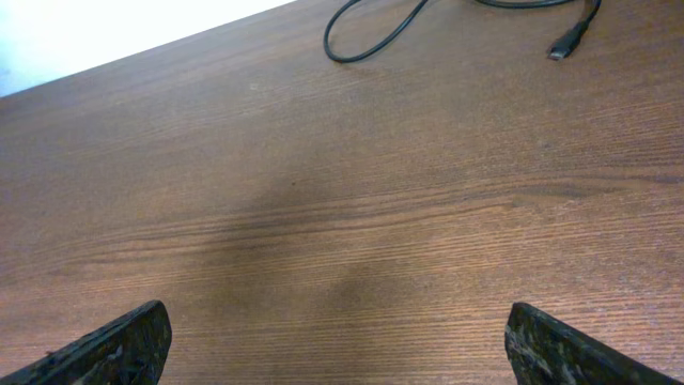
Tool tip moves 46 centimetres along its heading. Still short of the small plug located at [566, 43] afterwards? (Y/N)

N.

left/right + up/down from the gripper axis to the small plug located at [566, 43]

Go 0.201 metres to the right and 0.065 metres up.

